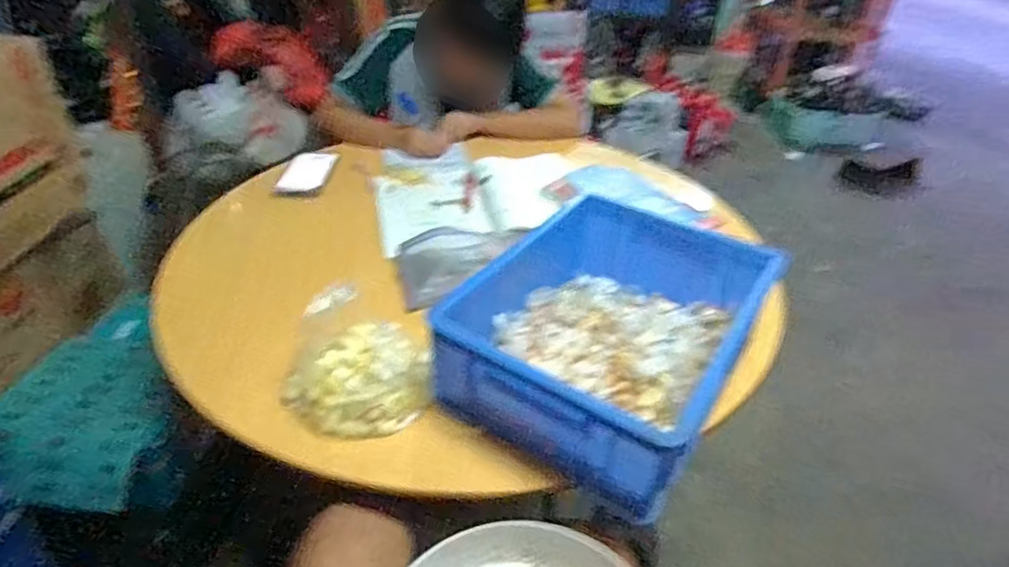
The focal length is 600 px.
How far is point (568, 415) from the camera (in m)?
0.605
